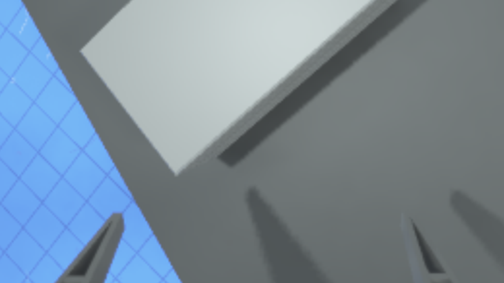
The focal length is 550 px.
<question>For this image, determine the depth of the block.
[A] 0.179 m
[B] 0.309 m</question>
<answer>[A] 0.179 m</answer>
<question>For this image, determine the depth of the spot at [481, 53].
[A] 0.098 m
[B] 0.197 m</question>
<answer>[B] 0.197 m</answer>
<question>wrist camera vertical offset from the gripper's centerline to the block
[A] up by 0.041 m
[B] down by 0.041 m</question>
<answer>[A] up by 0.041 m</answer>
<question>Sideways move to line up with the block, please. Give it in metres.</question>
<answer>Left by 0.009 m</answer>
<question>If the end effector should aim straight at the spot at [481, 53], what in-plane move is needed?
[A] left by 0.075 m, up by 0.024 m
[B] left by 0.075 m, down by 0.024 m
[C] right by 0.075 m, down by 0.024 m
[D] right by 0.075 m, up by 0.024 m</question>
<answer>[D] right by 0.075 m, up by 0.024 m</answer>
